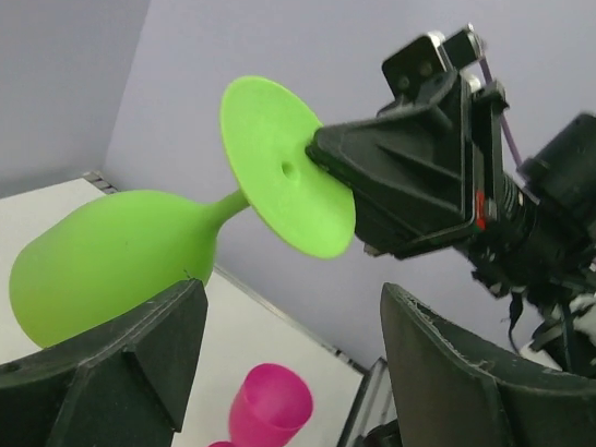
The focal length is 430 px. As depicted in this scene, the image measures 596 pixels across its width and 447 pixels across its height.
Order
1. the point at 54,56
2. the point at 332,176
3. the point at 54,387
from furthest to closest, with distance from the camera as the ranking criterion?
the point at 54,56 → the point at 332,176 → the point at 54,387

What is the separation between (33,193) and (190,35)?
0.414m

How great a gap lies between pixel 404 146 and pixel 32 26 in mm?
679

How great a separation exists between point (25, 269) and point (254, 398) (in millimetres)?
325

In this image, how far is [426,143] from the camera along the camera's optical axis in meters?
0.222

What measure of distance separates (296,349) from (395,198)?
63.6 cm

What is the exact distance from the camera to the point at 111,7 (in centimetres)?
75.1

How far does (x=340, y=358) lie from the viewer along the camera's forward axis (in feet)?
2.753

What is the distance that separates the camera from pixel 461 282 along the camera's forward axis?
2.446 ft

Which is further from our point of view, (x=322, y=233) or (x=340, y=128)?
(x=340, y=128)

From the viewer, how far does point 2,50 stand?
0.635 m

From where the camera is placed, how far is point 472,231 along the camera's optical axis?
0.201m

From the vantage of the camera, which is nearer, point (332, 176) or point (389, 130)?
point (332, 176)

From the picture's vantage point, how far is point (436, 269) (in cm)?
75.5

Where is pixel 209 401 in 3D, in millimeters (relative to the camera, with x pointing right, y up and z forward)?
(-128, -257, 604)

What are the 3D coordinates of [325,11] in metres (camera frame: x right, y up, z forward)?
(0.046, 0.351, 0.717)

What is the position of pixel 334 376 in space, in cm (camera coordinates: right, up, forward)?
(6.7, -27.9, 76.5)

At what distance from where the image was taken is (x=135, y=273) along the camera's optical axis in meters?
0.188

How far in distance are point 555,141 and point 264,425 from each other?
1.169 feet

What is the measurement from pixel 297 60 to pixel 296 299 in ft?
1.496

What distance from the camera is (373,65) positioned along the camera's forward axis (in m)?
0.714

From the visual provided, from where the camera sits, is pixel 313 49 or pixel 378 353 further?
pixel 378 353

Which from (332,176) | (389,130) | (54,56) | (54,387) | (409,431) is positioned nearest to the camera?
(54,387)
